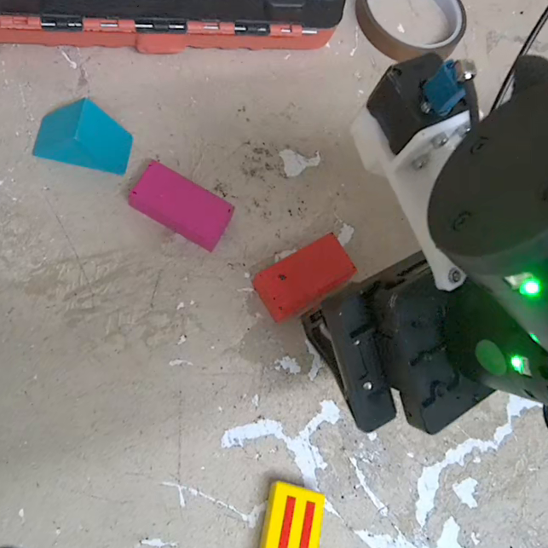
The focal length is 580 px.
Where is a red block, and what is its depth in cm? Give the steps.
Pixel: (303, 277)
Edges: (263, 303), (346, 253)
Apparent size = sqrt((346 - 263)^2 + (303 - 253)^2) = 97 px
Real size ≈ 6.3 cm
Distance = focal length * real size / apparent size = 580 * 6.3 / 97 = 37.7 cm
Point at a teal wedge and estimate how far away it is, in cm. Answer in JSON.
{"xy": [83, 136], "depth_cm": 34.7}
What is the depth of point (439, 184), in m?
0.18
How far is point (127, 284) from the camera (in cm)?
34.4
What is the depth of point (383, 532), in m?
0.32
